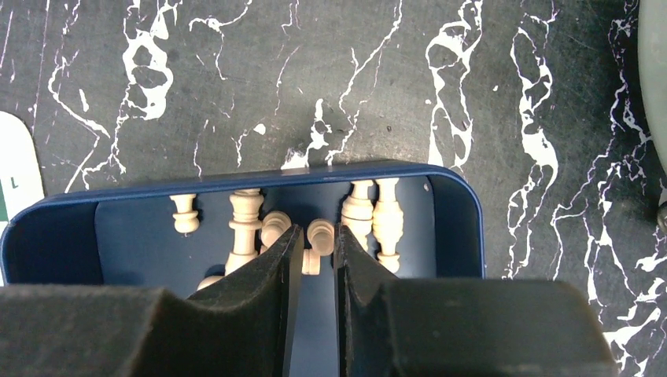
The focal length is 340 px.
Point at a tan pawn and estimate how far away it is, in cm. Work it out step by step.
Location: (357, 206)
Opposite edges: (341, 213), (372, 215)
Span in the image = sqrt((372 - 341)**2 + (215 - 213)**2) = 31 px
Physical span ~ 1.6 cm
Depth = focal length * physical span / span in the image = 340 * 1.6 / 31 = 17.5 cm
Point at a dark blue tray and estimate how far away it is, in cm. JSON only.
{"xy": [93, 237], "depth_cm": 17.6}
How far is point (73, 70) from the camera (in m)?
0.171
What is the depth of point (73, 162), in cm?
17.6
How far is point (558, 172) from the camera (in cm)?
19.7
